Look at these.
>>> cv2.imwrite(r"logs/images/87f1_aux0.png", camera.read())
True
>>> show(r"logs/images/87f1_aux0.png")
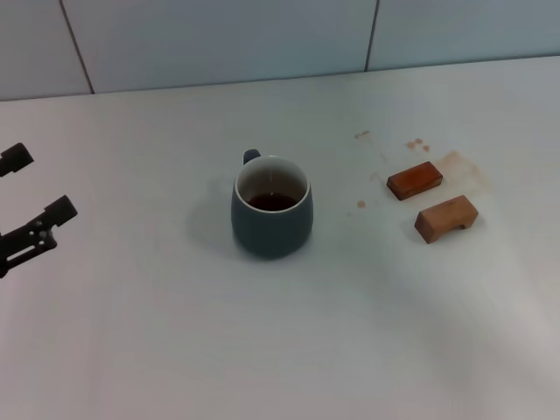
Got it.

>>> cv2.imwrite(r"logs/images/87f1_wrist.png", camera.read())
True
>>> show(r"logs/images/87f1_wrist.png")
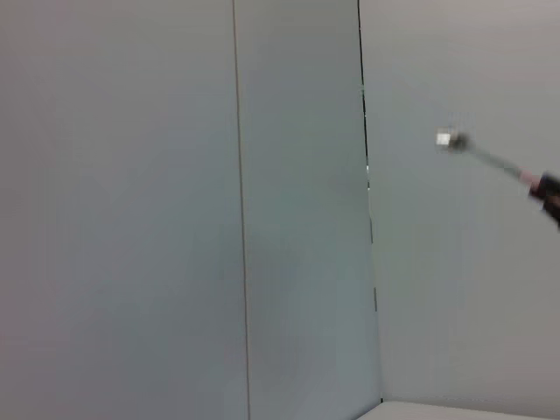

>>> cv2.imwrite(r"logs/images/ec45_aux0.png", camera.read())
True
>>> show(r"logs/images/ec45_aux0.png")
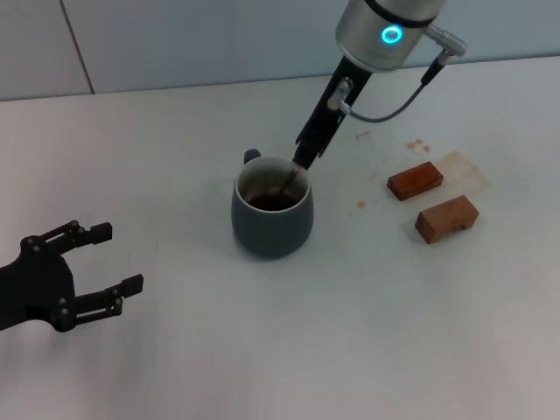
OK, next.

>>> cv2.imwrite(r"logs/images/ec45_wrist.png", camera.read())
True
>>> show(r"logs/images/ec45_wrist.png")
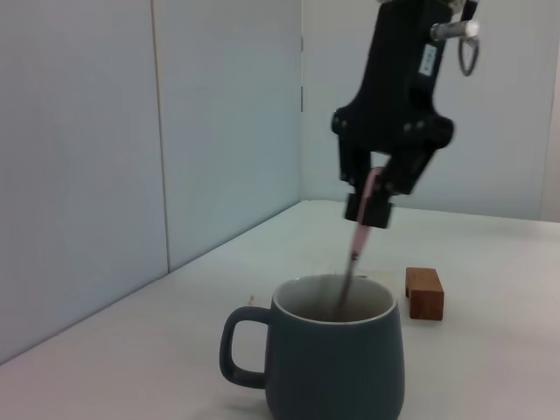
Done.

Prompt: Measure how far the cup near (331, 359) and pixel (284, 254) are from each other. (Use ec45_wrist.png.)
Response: 38.9 cm

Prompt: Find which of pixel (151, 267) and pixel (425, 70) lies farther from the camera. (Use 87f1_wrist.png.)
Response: pixel (425, 70)

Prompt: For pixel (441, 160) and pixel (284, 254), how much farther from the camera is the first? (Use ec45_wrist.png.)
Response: 20.0 cm

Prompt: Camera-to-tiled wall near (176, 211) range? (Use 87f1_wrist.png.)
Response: 58.4 cm

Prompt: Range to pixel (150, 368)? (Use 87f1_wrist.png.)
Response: 53.6 cm

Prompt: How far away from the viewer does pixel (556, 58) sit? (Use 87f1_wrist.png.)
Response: 87.3 cm

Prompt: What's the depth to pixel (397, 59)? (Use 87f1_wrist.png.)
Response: 100.3 cm

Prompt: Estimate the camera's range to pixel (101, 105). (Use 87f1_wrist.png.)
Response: 51.0 cm

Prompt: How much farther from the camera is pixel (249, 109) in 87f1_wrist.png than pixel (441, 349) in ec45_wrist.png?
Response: 25.8 cm

